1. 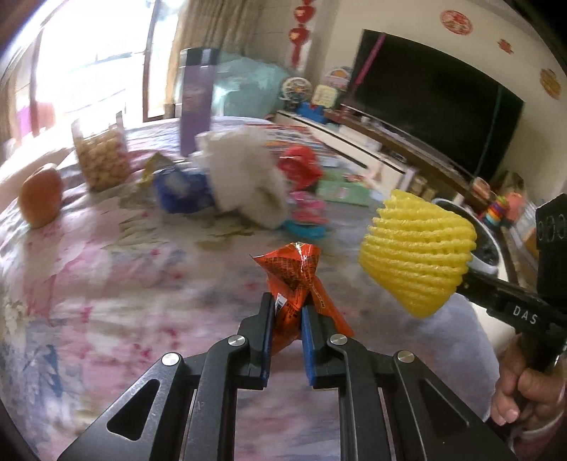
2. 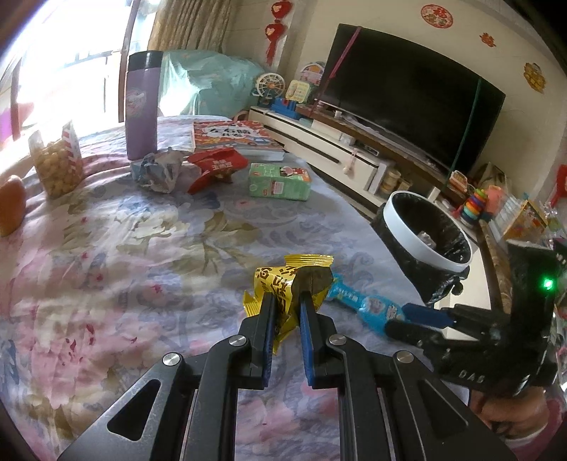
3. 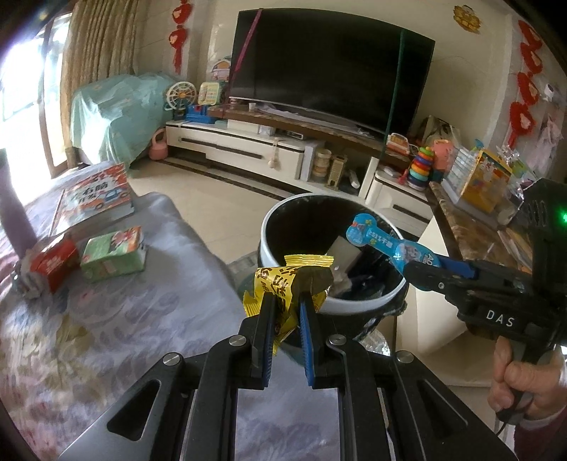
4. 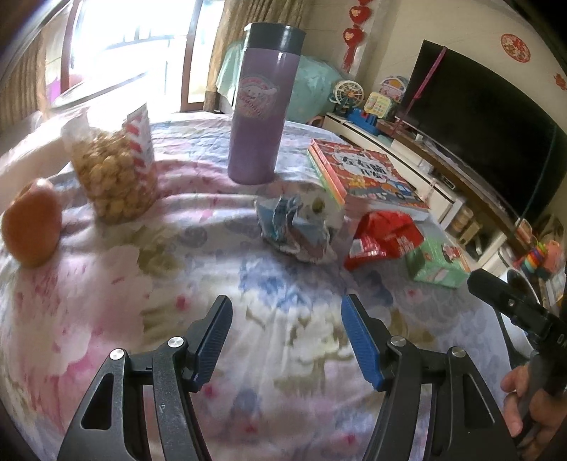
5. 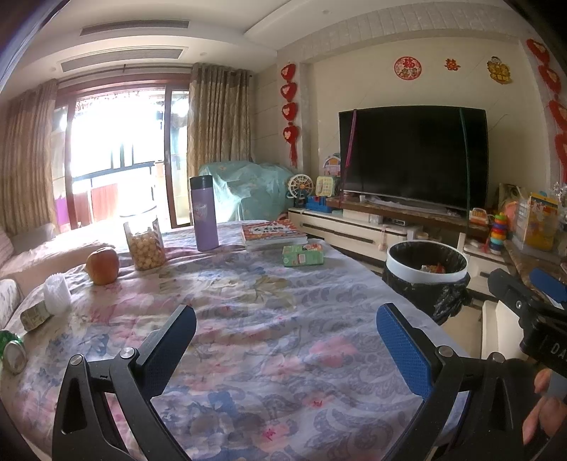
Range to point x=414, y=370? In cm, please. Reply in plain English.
In camera coordinates, point x=414, y=370 has a depth of 6.4 centimetres.

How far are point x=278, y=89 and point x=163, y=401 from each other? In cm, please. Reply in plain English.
A straight line from point x=278, y=89 to point x=163, y=401 would be 270.6 centimetres long.

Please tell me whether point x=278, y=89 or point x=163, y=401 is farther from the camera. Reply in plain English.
Of point x=278, y=89 and point x=163, y=401, the camera is farther from point x=278, y=89.

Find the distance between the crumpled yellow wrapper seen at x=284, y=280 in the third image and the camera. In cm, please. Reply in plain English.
From where the picture was taken, the crumpled yellow wrapper seen at x=284, y=280 in the third image is about 11.3 centimetres away.

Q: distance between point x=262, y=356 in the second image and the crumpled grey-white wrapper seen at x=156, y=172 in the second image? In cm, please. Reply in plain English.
A string stretched from point x=262, y=356 in the second image to the crumpled grey-white wrapper seen at x=156, y=172 in the second image would measure 27.0 centimetres.

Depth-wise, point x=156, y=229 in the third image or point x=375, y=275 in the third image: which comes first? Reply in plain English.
In the comparison between point x=156, y=229 in the third image and point x=375, y=275 in the third image, the closer to the camera is point x=156, y=229 in the third image.

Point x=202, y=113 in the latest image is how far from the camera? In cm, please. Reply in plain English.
Point x=202, y=113 in the latest image has a depth from the camera of 212.1 centimetres.

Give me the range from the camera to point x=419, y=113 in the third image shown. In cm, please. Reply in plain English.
Measured from the camera, point x=419, y=113 in the third image shown is 98.8 centimetres away.

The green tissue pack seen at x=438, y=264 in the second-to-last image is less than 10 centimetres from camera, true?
no

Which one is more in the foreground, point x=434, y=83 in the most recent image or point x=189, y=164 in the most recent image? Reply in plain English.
Looking at point x=434, y=83 in the most recent image and point x=189, y=164 in the most recent image, the camera sits closer to point x=434, y=83 in the most recent image.

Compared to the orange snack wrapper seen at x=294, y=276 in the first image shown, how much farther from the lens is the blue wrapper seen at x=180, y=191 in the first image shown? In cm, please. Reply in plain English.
Depth-wise, the blue wrapper seen at x=180, y=191 in the first image shown exceeds the orange snack wrapper seen at x=294, y=276 in the first image shown by 7.6 centimetres.

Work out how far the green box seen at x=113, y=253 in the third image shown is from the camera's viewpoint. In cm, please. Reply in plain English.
The distance from the camera to the green box seen at x=113, y=253 in the third image shown is 18.5 centimetres.

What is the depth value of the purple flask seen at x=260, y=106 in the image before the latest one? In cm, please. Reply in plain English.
The purple flask seen at x=260, y=106 in the image before the latest one sits 19.0 centimetres from the camera.

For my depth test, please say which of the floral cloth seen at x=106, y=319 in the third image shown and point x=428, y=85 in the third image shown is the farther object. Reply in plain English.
Measured from the camera, the farther of the floral cloth seen at x=106, y=319 in the third image shown and point x=428, y=85 in the third image shown is point x=428, y=85 in the third image shown.

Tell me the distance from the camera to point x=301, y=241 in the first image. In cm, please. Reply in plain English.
Measured from the camera, point x=301, y=241 in the first image is 23.4 centimetres away.

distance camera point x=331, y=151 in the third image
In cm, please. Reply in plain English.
From the look of it, point x=331, y=151 in the third image is 119.2 centimetres from the camera.

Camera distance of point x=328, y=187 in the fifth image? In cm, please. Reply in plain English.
Looking through the camera, point x=328, y=187 in the fifth image is about 183.8 centimetres away.

